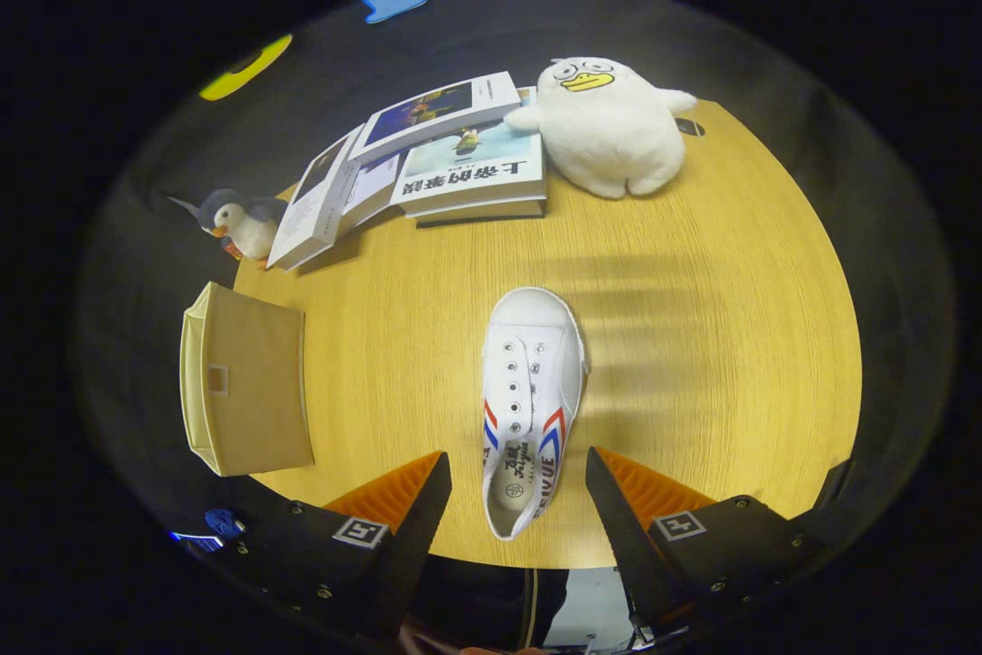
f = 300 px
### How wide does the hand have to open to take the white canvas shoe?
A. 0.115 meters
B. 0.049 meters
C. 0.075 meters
C.

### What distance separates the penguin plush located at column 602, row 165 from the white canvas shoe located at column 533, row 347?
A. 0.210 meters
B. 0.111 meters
A.

